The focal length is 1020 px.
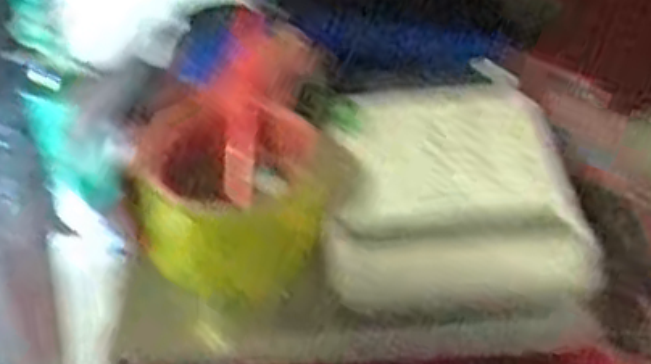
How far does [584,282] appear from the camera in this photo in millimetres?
472

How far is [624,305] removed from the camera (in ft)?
1.558

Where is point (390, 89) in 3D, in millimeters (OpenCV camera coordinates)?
(39, -55, 601)

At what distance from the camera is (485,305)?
0.482m

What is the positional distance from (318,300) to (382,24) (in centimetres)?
21.3

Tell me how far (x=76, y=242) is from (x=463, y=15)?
0.286 meters

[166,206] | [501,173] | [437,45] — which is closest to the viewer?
[166,206]

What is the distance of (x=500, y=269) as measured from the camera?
482mm

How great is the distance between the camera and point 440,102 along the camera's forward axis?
1.943ft

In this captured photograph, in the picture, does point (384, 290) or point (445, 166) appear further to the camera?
point (445, 166)

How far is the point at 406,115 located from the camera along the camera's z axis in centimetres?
58.4

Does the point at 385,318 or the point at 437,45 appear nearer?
the point at 385,318

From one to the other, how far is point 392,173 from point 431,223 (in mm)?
48

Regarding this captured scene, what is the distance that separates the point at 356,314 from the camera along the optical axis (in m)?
0.493

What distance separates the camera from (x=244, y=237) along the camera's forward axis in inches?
19.17

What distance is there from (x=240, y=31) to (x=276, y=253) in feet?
0.413

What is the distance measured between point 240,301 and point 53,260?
0.673ft

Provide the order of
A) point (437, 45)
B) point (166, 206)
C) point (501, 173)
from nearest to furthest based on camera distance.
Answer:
point (166, 206) < point (501, 173) < point (437, 45)

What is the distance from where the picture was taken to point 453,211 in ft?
1.657

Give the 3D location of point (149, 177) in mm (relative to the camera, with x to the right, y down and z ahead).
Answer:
(-83, -2, 481)

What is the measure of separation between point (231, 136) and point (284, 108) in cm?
4.3

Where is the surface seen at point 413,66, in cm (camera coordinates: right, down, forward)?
(5.4, -7.1, 62.2)

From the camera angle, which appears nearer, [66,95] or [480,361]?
[480,361]
